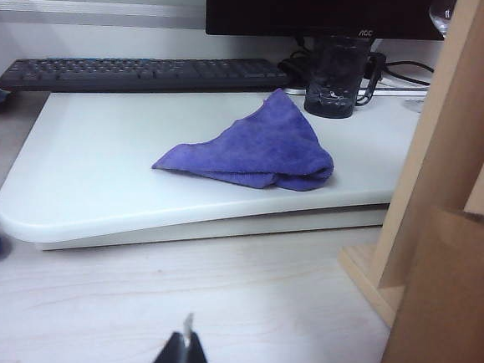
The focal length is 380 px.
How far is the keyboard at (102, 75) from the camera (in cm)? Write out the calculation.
True size ~ 43.2 cm
Edge pixels: (2, 75), (286, 75)
Size in pixels = 286 - 2 = 284 px
Distance = focal length * true size / size in pixels = 380 * 43.2 / 284 = 57.8 cm
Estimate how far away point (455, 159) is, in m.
0.259
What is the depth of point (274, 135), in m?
0.379
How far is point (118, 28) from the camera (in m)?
0.672
